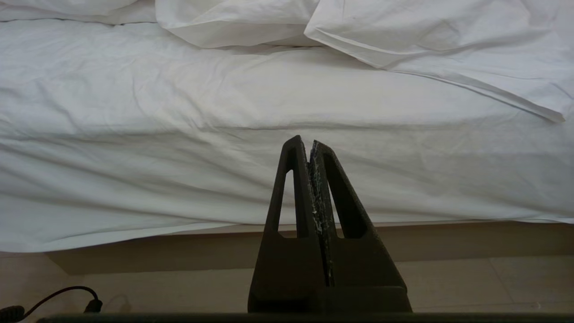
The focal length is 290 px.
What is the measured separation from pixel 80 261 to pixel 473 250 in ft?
3.551

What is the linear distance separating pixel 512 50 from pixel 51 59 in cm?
79.2

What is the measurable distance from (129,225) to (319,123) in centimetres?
40.4

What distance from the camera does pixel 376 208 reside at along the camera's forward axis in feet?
1.708

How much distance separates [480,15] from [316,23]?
0.262m

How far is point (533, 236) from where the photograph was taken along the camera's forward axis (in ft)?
2.584

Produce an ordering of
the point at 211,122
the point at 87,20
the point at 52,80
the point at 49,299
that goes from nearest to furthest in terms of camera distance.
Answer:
the point at 211,122, the point at 52,80, the point at 87,20, the point at 49,299

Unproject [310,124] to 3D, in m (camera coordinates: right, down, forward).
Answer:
(0.033, -0.058, 0.433)

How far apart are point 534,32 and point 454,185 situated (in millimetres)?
273

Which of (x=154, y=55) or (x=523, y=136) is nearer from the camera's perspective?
(x=523, y=136)

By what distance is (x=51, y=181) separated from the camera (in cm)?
48.7

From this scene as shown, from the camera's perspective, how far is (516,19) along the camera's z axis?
46.0cm

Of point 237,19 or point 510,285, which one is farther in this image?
point 510,285

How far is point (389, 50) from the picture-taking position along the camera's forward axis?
446 millimetres

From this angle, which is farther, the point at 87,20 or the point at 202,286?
the point at 202,286

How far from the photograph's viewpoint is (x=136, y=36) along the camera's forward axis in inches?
23.98

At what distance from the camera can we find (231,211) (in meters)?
0.535

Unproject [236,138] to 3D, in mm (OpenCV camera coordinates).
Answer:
(-79, -37, 445)

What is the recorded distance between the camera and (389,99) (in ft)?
1.456

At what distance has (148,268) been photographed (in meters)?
0.811

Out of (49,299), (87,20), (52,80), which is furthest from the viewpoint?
(49,299)

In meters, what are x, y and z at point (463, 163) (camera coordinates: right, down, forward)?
(0.285, 0.000, 0.473)

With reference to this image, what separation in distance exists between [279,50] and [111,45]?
0.339m
